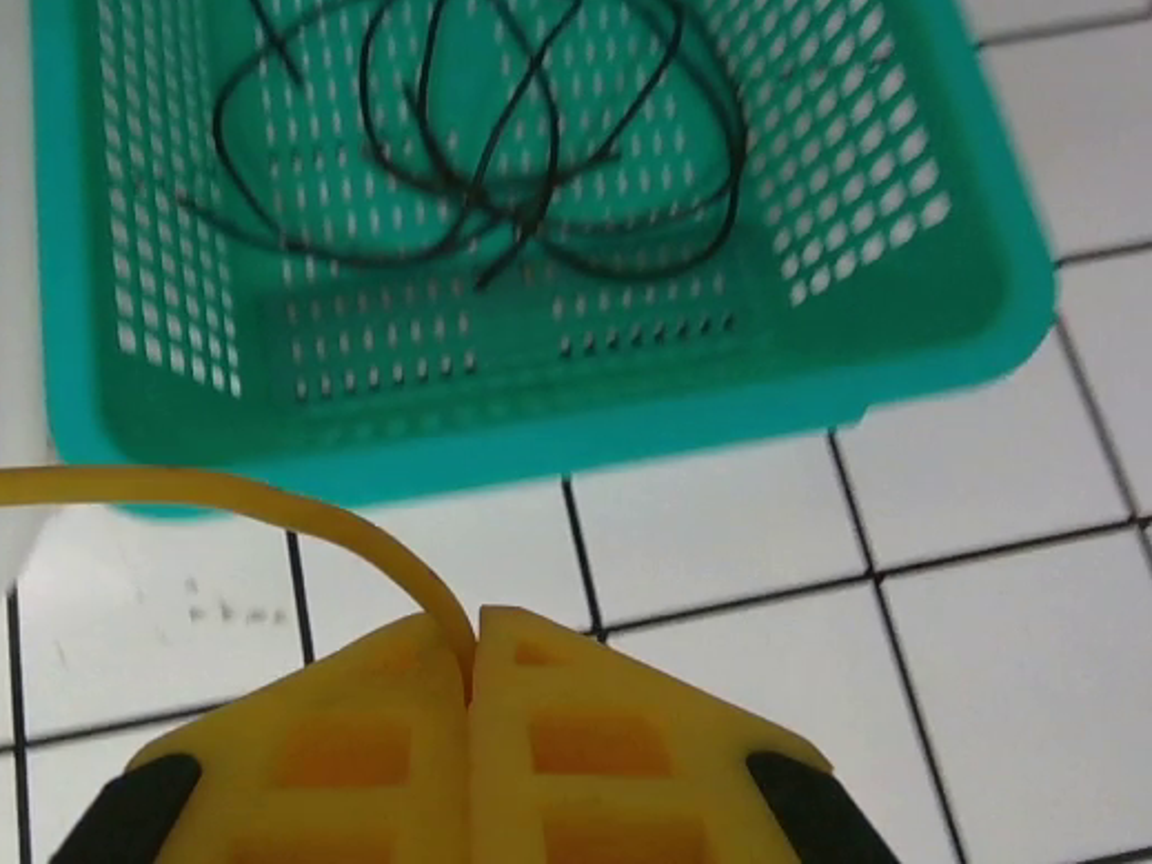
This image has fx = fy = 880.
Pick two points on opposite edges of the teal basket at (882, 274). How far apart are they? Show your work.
True size: about 26.5 cm
Opposite edges: (38, 157), (1000, 126)
Size in pixels = sqrt((1000 - 38)^2 + (157 - 126)^2) = 962 px
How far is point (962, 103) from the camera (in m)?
0.24
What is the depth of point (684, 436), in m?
0.22
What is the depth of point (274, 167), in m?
0.35
